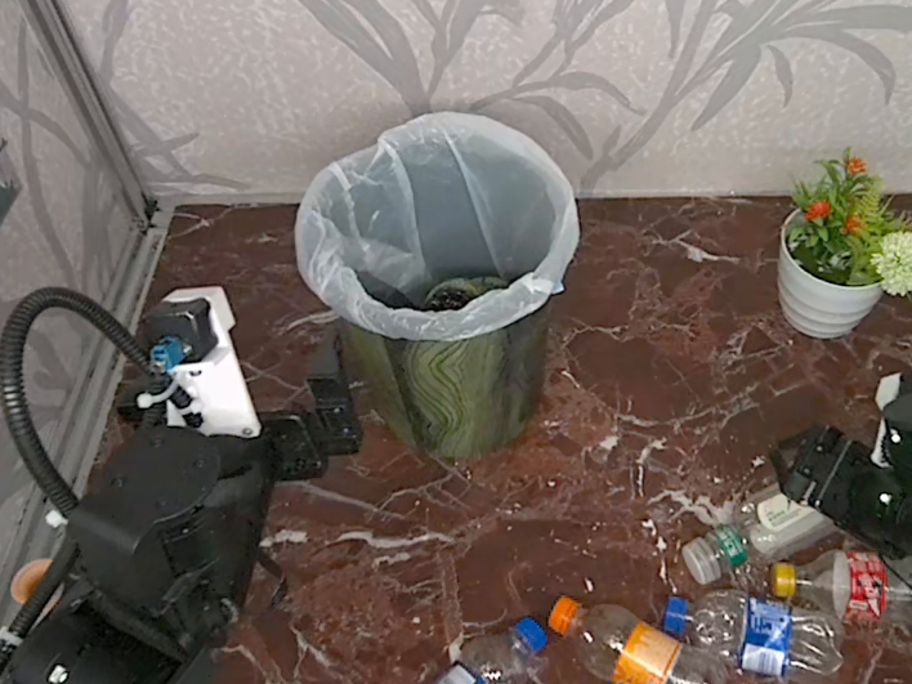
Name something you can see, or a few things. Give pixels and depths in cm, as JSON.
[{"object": "white pot with artificial flowers", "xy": [845, 242], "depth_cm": 99.5}]
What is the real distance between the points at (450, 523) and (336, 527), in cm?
11.3
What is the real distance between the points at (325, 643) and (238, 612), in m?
0.385
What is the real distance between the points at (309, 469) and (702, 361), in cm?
58.0
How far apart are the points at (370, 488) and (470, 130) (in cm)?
37.9
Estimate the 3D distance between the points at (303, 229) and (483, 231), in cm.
20.4
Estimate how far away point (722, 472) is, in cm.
98.5
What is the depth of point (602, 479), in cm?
98.0
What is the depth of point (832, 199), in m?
0.993
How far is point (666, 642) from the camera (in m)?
0.824
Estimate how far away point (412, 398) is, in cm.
89.8
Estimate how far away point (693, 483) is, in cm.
97.8
